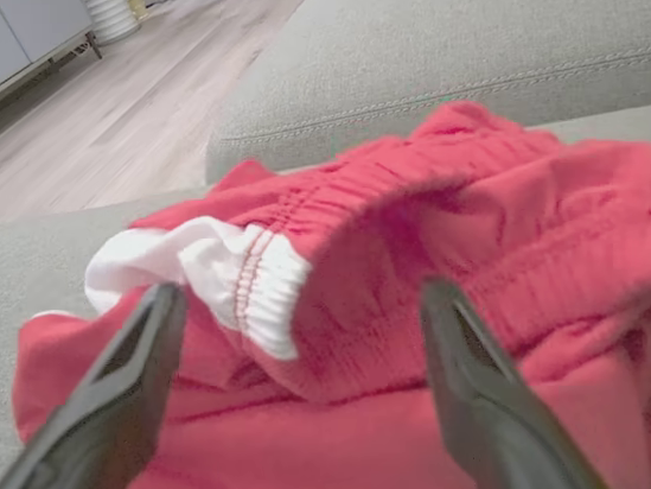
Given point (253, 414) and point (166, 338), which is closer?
point (166, 338)

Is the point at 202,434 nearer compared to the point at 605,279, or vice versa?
the point at 605,279

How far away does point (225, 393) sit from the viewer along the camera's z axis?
131 millimetres

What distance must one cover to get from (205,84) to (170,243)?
190.2 cm

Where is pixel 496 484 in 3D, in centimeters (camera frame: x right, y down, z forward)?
(2.1, 3.0, 7.3)

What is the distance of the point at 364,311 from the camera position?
0.125 meters

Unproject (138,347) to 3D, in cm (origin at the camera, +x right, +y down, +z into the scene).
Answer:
(-2.9, 1.6, 8.9)

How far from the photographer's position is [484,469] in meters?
0.077

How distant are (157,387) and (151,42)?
9.980ft

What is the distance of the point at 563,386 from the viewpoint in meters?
0.103

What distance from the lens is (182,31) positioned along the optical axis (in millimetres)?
2827

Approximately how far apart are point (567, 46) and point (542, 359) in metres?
0.400

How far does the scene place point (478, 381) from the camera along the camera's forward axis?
82 millimetres

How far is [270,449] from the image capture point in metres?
0.123

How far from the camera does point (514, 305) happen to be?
0.115 metres

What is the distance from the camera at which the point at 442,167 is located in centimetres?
12.8

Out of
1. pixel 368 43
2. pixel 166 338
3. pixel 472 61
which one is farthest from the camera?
pixel 368 43

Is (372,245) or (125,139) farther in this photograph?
(125,139)

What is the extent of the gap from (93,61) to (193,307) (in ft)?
10.674

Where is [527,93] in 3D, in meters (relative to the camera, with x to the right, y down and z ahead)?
(0.151, -0.114, 0.449)

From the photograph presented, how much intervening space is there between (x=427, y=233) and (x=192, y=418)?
0.068 metres

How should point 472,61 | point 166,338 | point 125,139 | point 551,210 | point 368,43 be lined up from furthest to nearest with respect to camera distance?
point 125,139 → point 368,43 → point 472,61 → point 551,210 → point 166,338

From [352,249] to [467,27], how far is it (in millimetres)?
429
